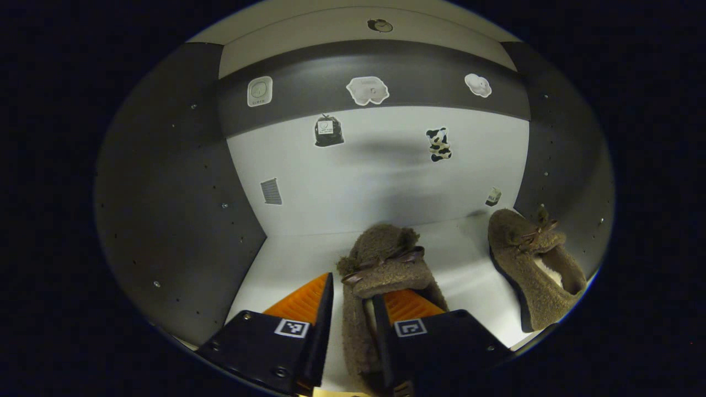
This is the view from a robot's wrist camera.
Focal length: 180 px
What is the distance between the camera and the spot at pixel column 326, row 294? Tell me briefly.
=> 0.105 meters.
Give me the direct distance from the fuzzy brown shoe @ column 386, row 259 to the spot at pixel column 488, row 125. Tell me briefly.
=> About 0.249 meters apart.
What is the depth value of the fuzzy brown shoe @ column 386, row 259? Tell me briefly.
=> About 0.126 meters from the camera.
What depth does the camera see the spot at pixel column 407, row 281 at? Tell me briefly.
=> It's about 0.103 meters away.
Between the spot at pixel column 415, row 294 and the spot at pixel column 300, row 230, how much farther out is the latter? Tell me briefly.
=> The spot at pixel column 300, row 230 is farther by 0.178 meters.
